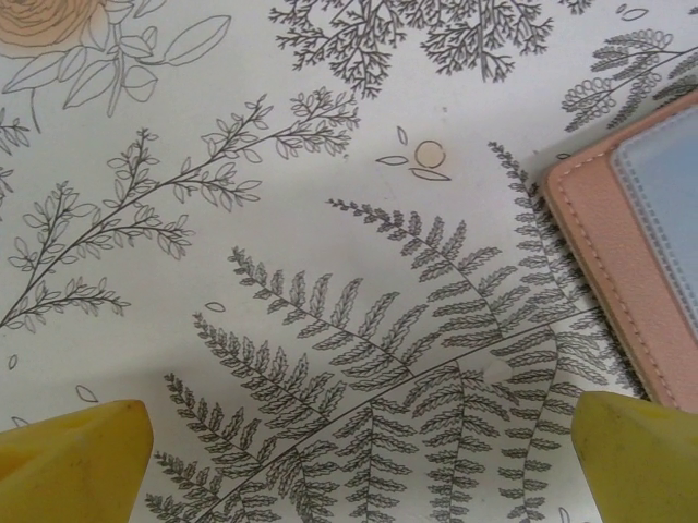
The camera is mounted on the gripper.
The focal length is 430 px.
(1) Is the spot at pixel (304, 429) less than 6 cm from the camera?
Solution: No
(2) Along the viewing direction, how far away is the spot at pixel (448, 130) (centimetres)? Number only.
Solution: 10.8
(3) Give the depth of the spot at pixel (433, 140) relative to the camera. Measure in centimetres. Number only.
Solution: 10.8
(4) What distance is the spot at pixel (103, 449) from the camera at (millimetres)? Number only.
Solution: 79
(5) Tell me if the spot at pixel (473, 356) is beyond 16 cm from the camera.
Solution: No
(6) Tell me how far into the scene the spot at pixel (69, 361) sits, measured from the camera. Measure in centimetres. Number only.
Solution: 11.3
